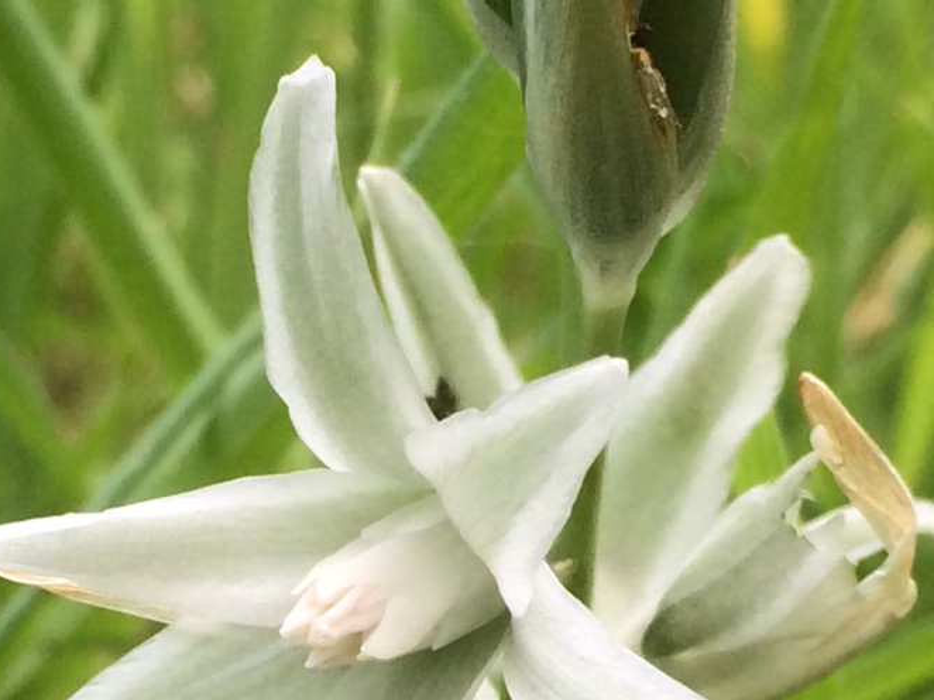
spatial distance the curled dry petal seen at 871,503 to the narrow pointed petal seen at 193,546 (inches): 1.4
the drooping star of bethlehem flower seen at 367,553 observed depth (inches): 4.4
